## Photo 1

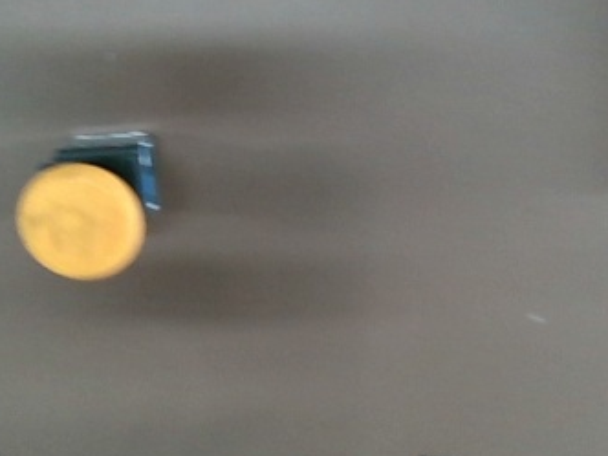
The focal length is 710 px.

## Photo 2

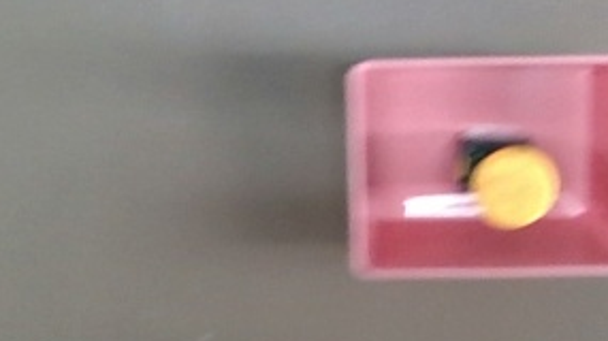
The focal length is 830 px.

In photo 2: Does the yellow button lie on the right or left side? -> right
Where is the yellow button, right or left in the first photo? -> left
